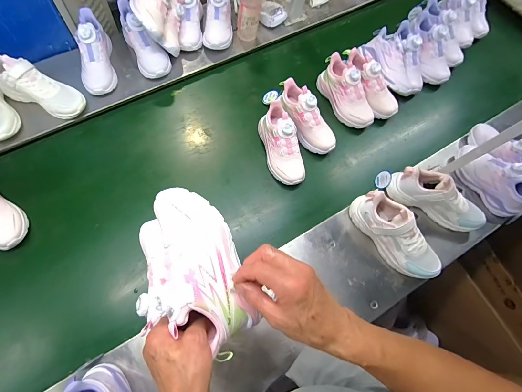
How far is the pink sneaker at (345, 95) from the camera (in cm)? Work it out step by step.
Edges: (330, 58), (373, 122)
True span parallel to the image plane ≈ 22.2 cm
Apparent span = √((373 − 330)² + (122 − 58)²) = 77 px
Focal length ≈ 280 px
Depth = focal length × true span ÷ apparent span = 280 × 22.2 ÷ 77 = 80.7 cm
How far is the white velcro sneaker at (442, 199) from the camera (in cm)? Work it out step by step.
Edges: (392, 174), (484, 224)
True span parallel to the image plane ≈ 25.2 cm
Apparent span = √((484 − 392)² + (224 − 174)²) = 105 px
Depth = focal length × true span ÷ apparent span = 280 × 25.2 ÷ 105 = 67.2 cm
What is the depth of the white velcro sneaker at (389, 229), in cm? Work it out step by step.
Edges: (362, 194), (432, 278)
True span parallel to the image plane ≈ 24.7 cm
Apparent span = √((432 − 362)² + (278 − 194)²) = 109 px
Depth = focal length × true span ÷ apparent span = 280 × 24.7 ÷ 109 = 63.4 cm
